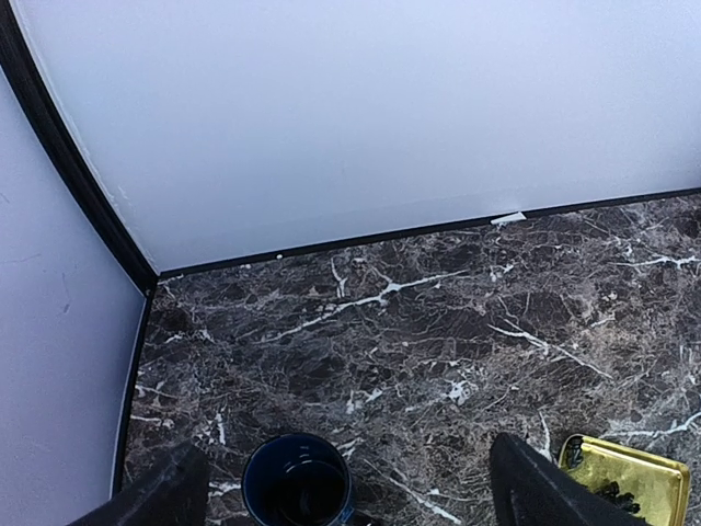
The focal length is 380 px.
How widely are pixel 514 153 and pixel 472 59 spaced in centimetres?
16.2

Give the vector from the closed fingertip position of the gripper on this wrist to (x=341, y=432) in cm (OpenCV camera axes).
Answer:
(-0.2, 12.1, 27.4)

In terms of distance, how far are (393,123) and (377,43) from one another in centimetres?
10.6

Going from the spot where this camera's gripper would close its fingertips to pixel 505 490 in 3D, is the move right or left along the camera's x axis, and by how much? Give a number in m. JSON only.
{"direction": "right", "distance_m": 0.041}

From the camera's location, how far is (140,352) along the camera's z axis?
0.474 m

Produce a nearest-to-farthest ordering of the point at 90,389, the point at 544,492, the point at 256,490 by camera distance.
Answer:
the point at 544,492 < the point at 256,490 < the point at 90,389

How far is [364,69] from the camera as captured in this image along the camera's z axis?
1.269 feet

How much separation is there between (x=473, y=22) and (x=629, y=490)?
0.536 metres

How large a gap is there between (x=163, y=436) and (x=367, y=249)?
370mm

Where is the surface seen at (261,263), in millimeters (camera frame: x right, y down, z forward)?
(-118, -1, 547)

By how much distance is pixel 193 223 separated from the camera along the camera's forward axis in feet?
1.714

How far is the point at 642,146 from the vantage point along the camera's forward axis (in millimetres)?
477

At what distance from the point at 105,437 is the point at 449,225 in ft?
1.888

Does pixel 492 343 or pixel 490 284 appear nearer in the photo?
pixel 492 343

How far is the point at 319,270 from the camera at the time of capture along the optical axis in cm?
52.3

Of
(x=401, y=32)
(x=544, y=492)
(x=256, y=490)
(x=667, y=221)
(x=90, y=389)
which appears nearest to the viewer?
(x=544, y=492)

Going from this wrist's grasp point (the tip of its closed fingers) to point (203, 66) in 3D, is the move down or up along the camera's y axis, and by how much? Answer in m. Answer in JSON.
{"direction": "up", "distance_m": 0.274}

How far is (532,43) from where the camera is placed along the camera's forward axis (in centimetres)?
36.4

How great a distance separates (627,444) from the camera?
29.2 cm

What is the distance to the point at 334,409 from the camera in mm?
385

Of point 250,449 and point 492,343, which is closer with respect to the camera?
point 250,449

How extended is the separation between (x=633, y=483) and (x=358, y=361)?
348 mm

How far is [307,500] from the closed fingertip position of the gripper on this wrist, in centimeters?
28.5

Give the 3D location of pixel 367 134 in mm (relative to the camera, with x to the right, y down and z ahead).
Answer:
(33, -162, 450)

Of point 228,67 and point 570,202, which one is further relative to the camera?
point 570,202

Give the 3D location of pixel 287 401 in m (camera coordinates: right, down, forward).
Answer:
(-0.060, 0.153, 0.398)

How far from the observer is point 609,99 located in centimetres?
41.8
